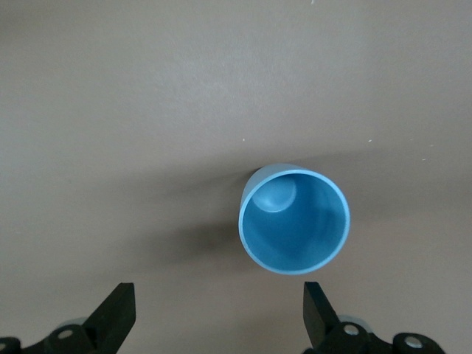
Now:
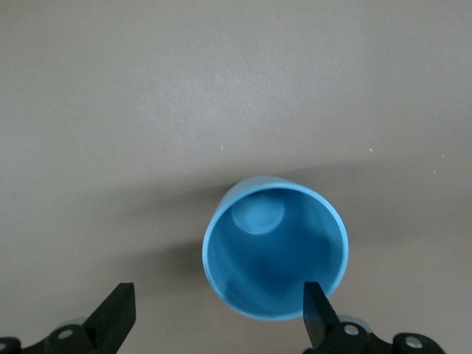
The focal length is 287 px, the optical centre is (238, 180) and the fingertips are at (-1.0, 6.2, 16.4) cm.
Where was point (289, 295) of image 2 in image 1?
[301, 256]
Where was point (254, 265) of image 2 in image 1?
[272, 235]
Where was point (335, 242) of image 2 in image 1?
[339, 217]
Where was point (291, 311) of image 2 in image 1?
[304, 268]
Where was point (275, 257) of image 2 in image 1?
[289, 229]
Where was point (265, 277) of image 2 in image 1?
[281, 245]
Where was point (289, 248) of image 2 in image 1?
[301, 222]
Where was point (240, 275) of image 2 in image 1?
[261, 243]
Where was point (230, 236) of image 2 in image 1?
[252, 215]
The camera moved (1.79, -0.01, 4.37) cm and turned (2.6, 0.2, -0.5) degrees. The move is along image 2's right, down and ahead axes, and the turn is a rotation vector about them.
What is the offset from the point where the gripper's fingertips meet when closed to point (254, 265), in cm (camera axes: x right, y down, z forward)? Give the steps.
In image 1: (272, 235)
Lens distortion: small
Without the rotation = (272, 235) rotated by (-2.6, -0.2, 0.5) degrees = (271, 249)
Disparity in x = 271 − 254 = 17 px
Pixels from centre = 271 − 238 = 33 px
Depth = (focal length × move right − pixels from centre × move ahead) / disparity = (287 × 1.79 − 33 × 4.37) / 17 = (513.73 − 144.21) / 17 = 369.52 / 17 = 21.7 cm
Right of the camera = (x − centre x) × depth / focal length = (254 − 238) × 21.7 / 287 = 1.2 cm
Down from the camera = (y − centre y) × depth / focal length = (265 − 180) × 21.7 / 287 = 6.4 cm
From the fingertips = (right, down, depth) − fingertips = (1.2, 6.4, 21.7) − (-1.0, 6.2, 16.4) = (2.2, 0.2, 5.3) cm
Between the fingers? no
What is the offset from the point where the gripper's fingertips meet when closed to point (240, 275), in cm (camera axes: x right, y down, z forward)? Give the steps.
In image 1: (261, 243)
Lens distortion: small
Without the rotation = (261, 243) rotated by (-2.6, -0.2, 0.5) degrees = (260, 257)
Disparity in x = 260 − 240 = 20 px
Pixels from centre = 260 − 238 = 22 px
Depth = (focal length × move right − pixels from centre × move ahead) / disparity = (287 × 1.79 − 22 × 4.37) / 20 = (513.73 − 96.14) / 20 = 417.59 / 20 = 20.9 cm
Right of the camera = (x − centre x) × depth / focal length = (240 − 238) × 20.9 / 287 = 0.1 cm
Down from the camera = (y − centre y) × depth / focal length = (275 − 180) × 20.9 / 287 = 6.9 cm
From the fingertips = (right, down, depth) − fingertips = (0.1, 6.9, 20.9) − (-1.0, 6.2, 16.4) = (1.1, 0.7, 4.5) cm
Between the fingers? no
